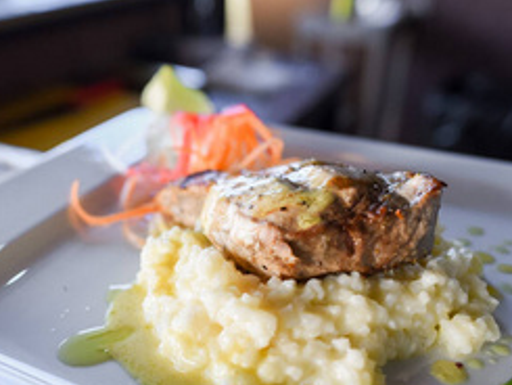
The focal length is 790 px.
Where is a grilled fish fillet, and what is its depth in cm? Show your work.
Location: (310, 216)
Endpoints: (161, 210), (435, 222)
Apparent span = √((435 - 161)² + (222 - 210)²) = 274 px
Real span ≈ 8.6 cm
Depth = focal length · real span / apparent span = 790 · 8.6 / 274 = 24.8 cm
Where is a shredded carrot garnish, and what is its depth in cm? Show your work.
Location: (191, 157)
Endpoints: (78, 216), (264, 124)
Apparent span = √((264 - 78)² + (216 - 124)²) = 208 px
Real span ≈ 8.6 cm
Depth = focal length · real span / apparent span = 790 · 8.6 / 208 = 32.7 cm
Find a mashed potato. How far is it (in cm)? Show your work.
Location: (291, 329)
Endpoints: (107, 325), (496, 325)
Apparent span = 496 - 107 = 389 px
Real span ≈ 11.7 cm
Depth = focal length · real span / apparent span = 790 · 11.7 / 389 = 23.8 cm
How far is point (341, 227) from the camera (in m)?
0.24
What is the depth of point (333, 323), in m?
0.23
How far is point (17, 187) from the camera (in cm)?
31.4
